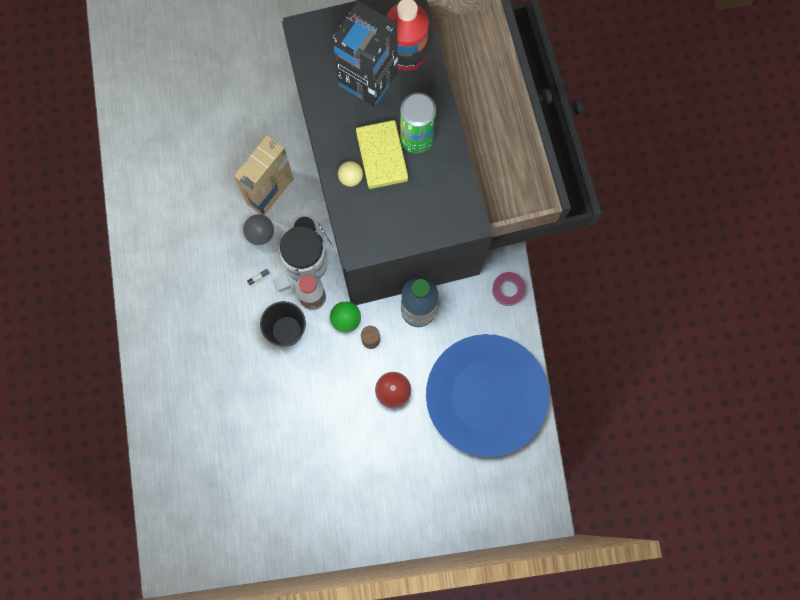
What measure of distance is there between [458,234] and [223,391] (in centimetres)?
54.5

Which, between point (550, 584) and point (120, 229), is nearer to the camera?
point (120, 229)

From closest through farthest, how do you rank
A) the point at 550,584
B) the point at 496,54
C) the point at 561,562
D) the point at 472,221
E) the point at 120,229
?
1. the point at 561,562
2. the point at 472,221
3. the point at 496,54
4. the point at 120,229
5. the point at 550,584

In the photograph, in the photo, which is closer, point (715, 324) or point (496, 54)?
point (496, 54)

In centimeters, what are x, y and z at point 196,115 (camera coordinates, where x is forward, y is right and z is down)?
(210.1, -38.5, -34.9)

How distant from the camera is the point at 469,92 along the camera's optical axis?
74.88 inches

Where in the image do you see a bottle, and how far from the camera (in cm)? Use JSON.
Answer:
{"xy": [310, 292], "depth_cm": 191.8}

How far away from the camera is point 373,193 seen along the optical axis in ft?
5.821

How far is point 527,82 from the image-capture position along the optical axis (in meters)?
1.825

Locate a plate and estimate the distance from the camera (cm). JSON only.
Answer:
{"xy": [487, 395], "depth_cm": 199.5}

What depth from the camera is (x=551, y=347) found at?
285.5 centimetres

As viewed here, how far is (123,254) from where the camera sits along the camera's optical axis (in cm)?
204.8

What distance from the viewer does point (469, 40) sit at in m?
1.921

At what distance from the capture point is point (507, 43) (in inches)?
73.30

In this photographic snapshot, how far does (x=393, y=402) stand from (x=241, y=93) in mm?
662

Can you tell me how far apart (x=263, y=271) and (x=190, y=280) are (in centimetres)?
13.6

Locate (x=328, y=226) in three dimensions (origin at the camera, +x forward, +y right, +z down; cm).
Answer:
(205.9, -13.3, -13.6)

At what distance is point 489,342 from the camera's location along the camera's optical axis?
2.000m

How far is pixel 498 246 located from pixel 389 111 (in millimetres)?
314
